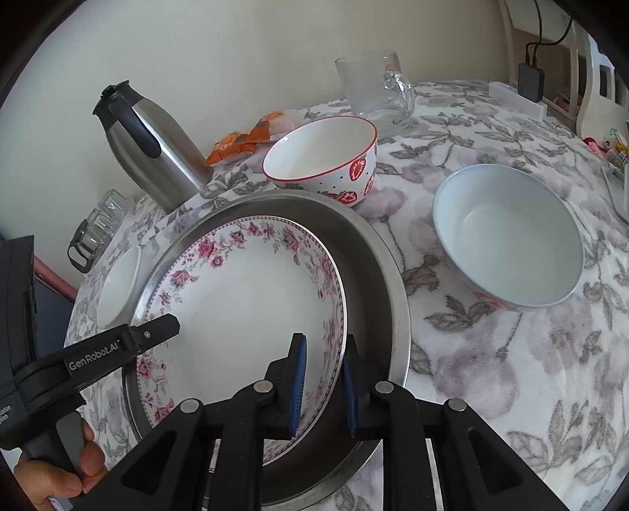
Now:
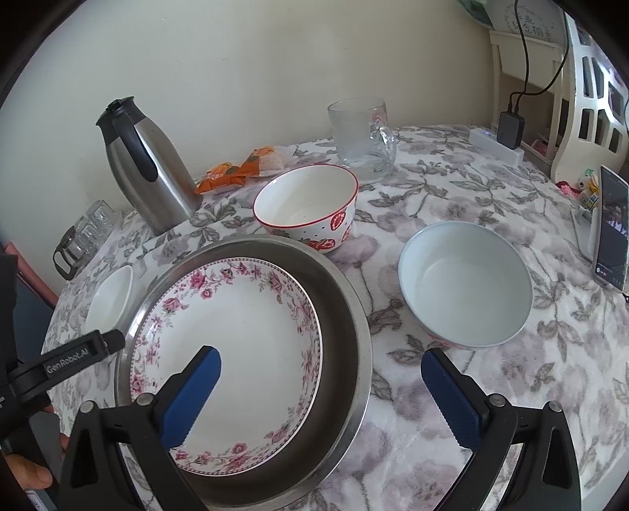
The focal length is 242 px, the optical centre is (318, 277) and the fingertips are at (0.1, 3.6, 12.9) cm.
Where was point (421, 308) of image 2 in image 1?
[463, 260]
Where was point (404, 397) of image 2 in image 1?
[445, 370]
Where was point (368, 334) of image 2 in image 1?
[404, 294]
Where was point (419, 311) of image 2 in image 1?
[462, 264]
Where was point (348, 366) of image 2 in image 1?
[379, 338]
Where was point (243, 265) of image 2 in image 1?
[254, 225]
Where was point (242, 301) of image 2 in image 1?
[256, 266]
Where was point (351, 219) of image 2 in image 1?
[372, 169]
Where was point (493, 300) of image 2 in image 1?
[540, 254]
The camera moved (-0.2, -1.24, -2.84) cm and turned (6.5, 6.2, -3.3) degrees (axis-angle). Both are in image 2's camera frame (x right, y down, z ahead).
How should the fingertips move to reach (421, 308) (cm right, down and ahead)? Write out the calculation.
In image 1: (463, 260)
Lens distortion: too large to triangulate
Depth: about 18.3 cm
Right of the camera: about 8.3 cm
Down from the camera: about 2.5 cm
From the fingertips = (right, down, depth) - fingertips = (8.3, 2.5, 18.3) - (0.1, 3.6, 12.9) = (8.2, -1.1, 5.4) cm
Between the fingers? no
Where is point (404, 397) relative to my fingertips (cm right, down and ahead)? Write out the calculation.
In image 1: (445, 370)
Lens distortion: too large to triangulate
Depth: about 16.1 cm
Right of the camera: about 6.6 cm
Down from the camera: about 9.2 cm
From the fingertips = (right, down, depth) - fingertips = (6.6, 9.2, 16.1) - (0.1, 3.6, 12.9) = (6.5, 5.6, 3.2) cm
Between the fingers? no
